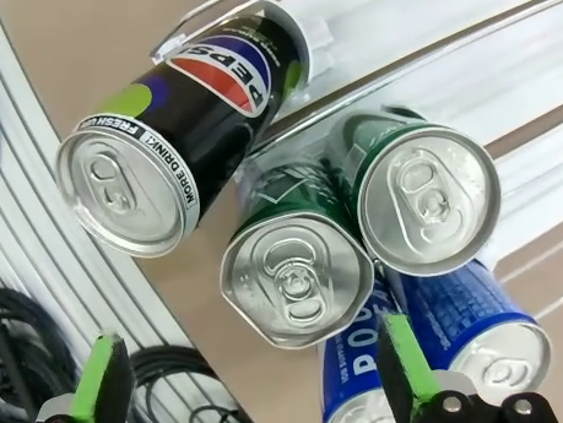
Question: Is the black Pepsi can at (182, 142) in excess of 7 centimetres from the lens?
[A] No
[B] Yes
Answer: B

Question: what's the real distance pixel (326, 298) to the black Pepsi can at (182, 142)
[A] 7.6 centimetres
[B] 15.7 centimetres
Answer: A

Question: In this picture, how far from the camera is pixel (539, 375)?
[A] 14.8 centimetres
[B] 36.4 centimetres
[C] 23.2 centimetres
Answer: A

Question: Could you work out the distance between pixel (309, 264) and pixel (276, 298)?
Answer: 1.8 centimetres

